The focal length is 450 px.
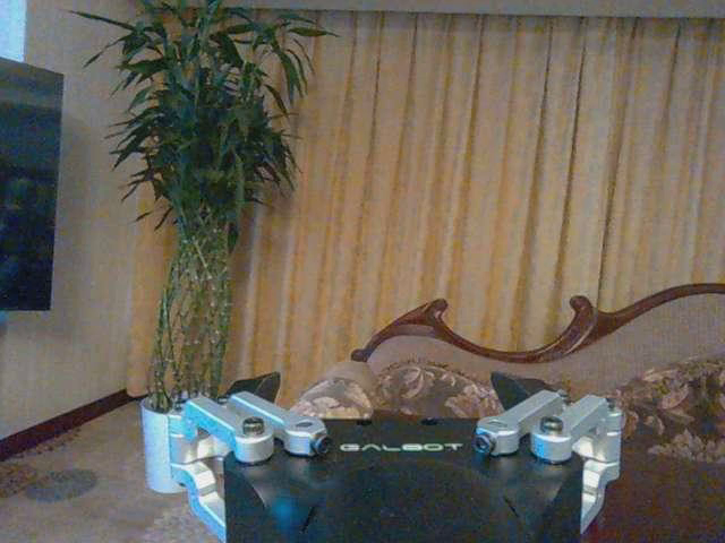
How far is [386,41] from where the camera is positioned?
2.39 meters

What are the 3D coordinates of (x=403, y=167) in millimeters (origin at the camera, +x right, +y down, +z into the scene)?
(210, -590, 2395)

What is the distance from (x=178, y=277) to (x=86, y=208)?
842mm

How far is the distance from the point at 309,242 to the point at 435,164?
0.80 meters

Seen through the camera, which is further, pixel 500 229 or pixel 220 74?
pixel 500 229

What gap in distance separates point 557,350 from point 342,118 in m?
1.61

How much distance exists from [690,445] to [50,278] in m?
2.41

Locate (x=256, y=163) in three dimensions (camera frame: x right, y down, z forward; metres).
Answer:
(-0.495, -0.523, 2.035)

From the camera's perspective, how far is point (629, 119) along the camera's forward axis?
2221mm

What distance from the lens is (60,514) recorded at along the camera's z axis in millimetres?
1639

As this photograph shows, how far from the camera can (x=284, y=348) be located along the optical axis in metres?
2.52

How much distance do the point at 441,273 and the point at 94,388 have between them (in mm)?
2013

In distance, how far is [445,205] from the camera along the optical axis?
7.713ft

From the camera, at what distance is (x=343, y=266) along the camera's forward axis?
8.144 ft

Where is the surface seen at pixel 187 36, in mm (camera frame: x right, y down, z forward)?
(-725, -986, 1806)

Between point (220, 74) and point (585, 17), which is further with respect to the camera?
point (585, 17)

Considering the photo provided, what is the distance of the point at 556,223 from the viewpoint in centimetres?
224.3

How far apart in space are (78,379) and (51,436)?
0.29 m

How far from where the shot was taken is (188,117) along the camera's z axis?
169.9 centimetres

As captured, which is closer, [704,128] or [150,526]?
[150,526]

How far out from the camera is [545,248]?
7.405 feet
